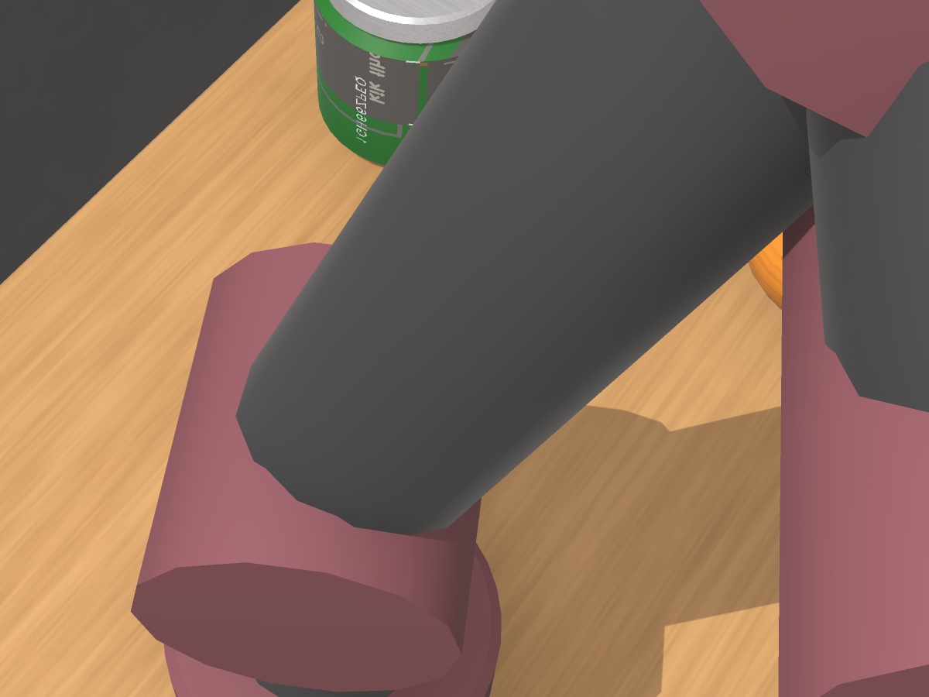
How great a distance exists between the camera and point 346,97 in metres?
0.668

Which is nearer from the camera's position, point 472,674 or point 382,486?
point 382,486

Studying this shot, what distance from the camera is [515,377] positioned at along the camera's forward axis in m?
0.321

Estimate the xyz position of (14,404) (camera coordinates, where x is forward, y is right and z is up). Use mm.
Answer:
(625, -186, -23)

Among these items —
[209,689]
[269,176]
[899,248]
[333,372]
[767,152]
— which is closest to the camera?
[899,248]

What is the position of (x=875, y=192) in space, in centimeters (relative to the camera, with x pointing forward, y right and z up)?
(22.5, 6.1, 2.3)

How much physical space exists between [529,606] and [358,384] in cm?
26.3

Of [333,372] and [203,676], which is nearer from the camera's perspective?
[333,372]

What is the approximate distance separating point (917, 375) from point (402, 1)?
1.400 feet

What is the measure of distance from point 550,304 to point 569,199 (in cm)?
3.0

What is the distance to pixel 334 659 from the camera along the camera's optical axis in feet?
1.438

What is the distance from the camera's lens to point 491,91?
0.280 meters

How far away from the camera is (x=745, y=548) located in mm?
609

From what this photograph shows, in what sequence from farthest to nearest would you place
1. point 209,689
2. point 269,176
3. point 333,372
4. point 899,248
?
1. point 269,176
2. point 209,689
3. point 333,372
4. point 899,248

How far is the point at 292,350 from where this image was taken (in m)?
0.374

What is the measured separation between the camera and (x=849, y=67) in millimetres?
211

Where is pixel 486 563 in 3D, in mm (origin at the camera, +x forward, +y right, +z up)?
(565, 8, -80)

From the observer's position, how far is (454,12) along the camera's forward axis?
2.035 feet

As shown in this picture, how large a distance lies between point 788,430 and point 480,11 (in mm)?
394

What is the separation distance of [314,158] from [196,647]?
12.27 inches

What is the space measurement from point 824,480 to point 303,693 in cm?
30.7

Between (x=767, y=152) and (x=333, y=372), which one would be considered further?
(x=333, y=372)

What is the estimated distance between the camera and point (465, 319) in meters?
0.311
